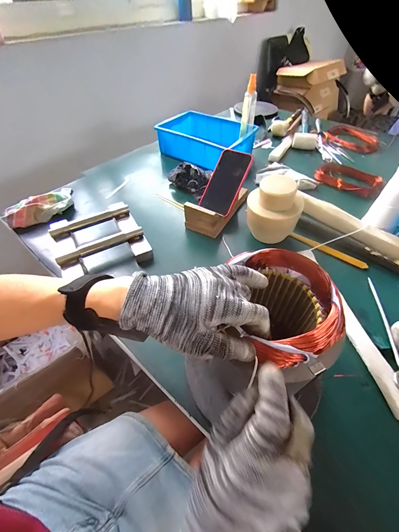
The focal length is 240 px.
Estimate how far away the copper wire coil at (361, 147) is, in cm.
86.2
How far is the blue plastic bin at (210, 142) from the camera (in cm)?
80.3
